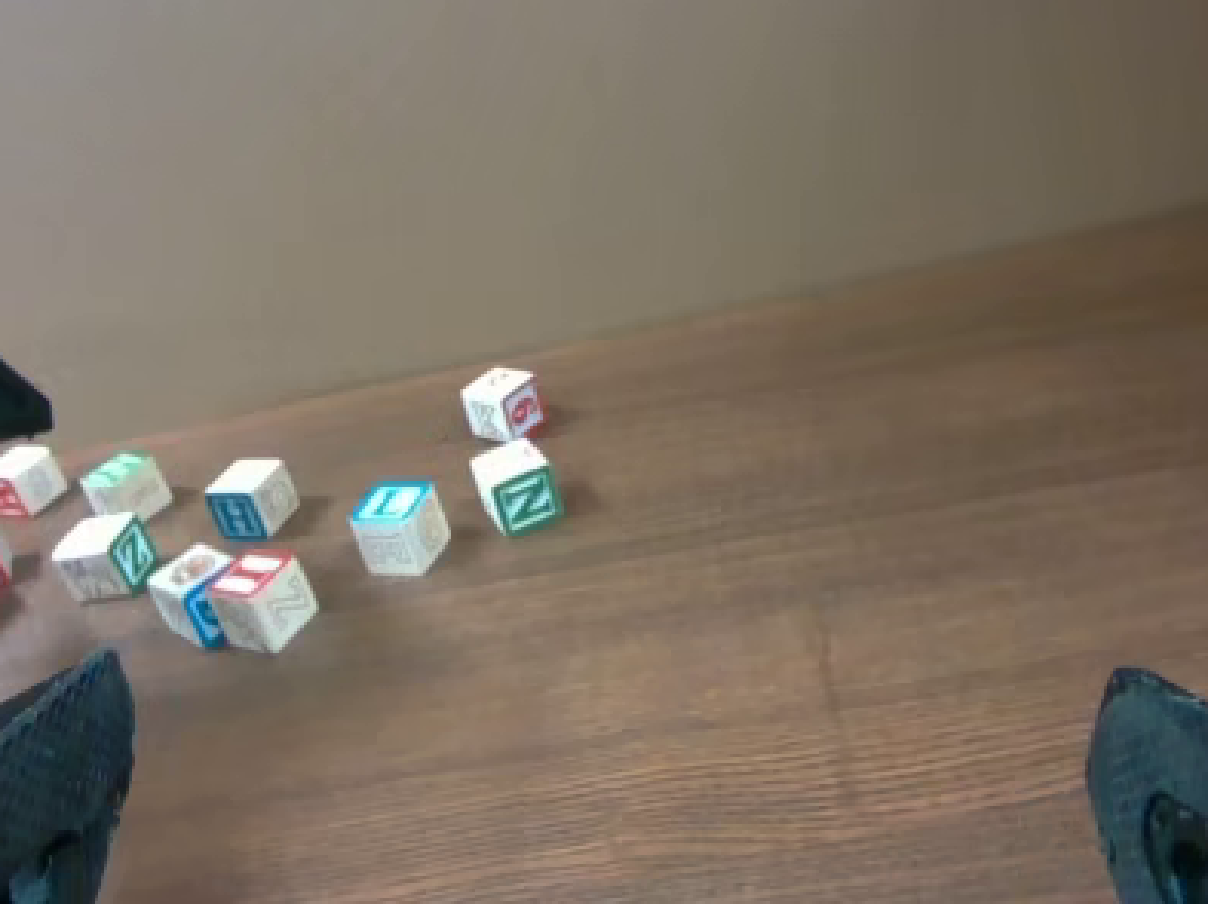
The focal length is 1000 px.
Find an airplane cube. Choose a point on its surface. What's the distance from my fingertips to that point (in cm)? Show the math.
Where the fingertips would meet: at (610, 715), depth ≈ 9.5 cm
Airplane cube: at (249, 494), depth ≈ 48.8 cm
Forward = object depth - fingertip depth = 48.8 - 9.5 = 39.3 cm
Right of the fingertips ≈ -17.8 cm
Down from the fingertips ≈ 3.6 cm
Total distance = sqrt(forward^2 + right^2 + down^2) = sqrt(39.3^2 + (-17.8)^2 + 3.6^2) = 43.3 cm
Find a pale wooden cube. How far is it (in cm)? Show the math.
Position in the image: (265, 599)
Edges: (240, 556), (283, 644)
Apparent size = sqrt((283 - 240)^2 + (644 - 556)^2) = 98 px
True size ≈ 4.2 cm
Depth = focal length * true size / apparent size = 1000 * 4.2 / 98 = 42.9 cm
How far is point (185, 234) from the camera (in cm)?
61.2
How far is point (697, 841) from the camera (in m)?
0.294
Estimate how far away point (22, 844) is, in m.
0.079
